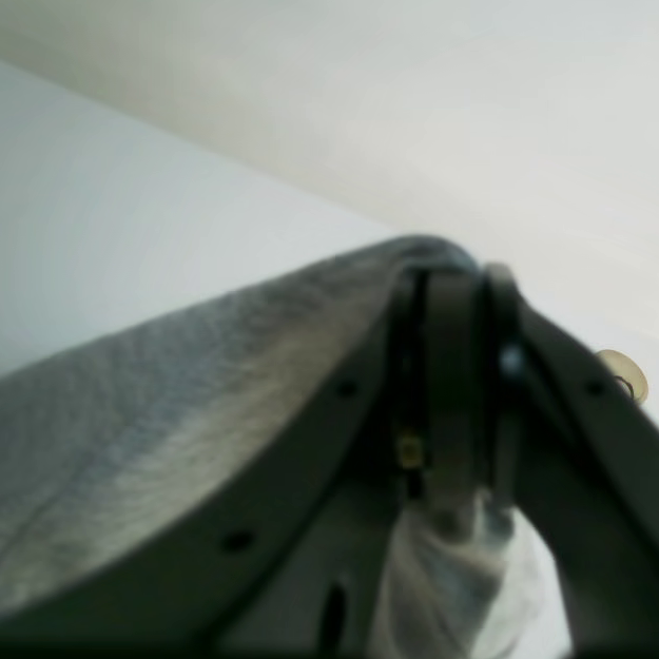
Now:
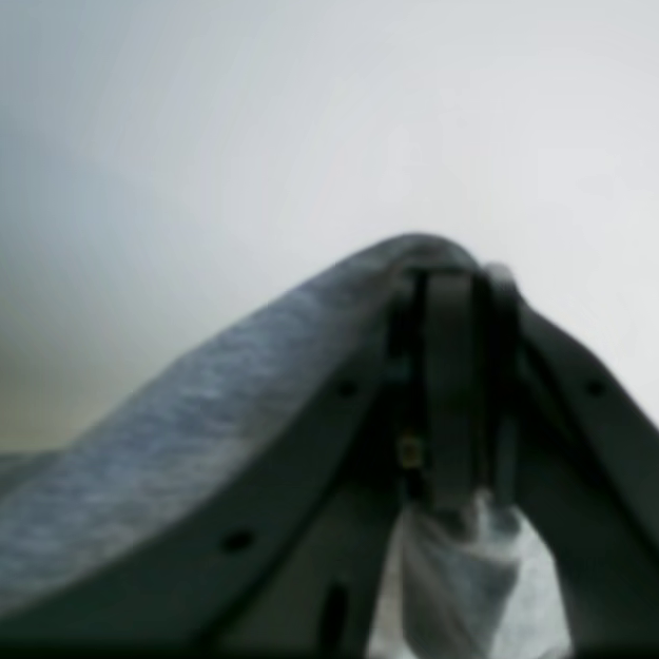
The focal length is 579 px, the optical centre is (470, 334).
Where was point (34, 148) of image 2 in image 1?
out of view
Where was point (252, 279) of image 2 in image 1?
out of view
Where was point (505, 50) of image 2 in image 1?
out of view
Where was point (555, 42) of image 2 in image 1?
out of view
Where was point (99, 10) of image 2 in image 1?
out of view
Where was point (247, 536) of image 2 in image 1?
on the gripper
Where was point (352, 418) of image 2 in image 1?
on the gripper
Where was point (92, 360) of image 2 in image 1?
out of view
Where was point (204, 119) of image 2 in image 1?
out of view
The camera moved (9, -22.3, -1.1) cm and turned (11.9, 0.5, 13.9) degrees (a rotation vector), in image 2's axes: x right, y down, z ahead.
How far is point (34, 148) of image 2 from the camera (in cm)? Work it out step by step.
Match in image 1: out of view, so can't triangulate
Depth ≈ 45.2 cm
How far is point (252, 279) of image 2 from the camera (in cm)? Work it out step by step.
Match in image 1: out of view, so can't triangulate
Depth ≈ 51.7 cm
